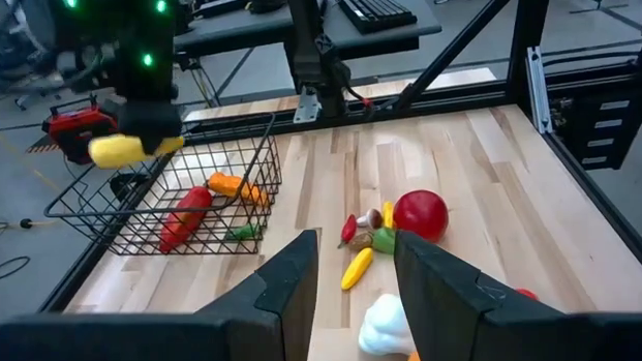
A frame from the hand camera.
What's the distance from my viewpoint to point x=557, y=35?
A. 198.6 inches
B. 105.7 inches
B
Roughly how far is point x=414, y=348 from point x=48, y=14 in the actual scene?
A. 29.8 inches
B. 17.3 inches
B
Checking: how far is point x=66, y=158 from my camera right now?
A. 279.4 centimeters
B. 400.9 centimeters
A
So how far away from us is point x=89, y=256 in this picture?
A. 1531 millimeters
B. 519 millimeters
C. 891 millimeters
B
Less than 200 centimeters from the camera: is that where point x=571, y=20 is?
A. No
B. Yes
A
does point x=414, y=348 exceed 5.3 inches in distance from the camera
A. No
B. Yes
B
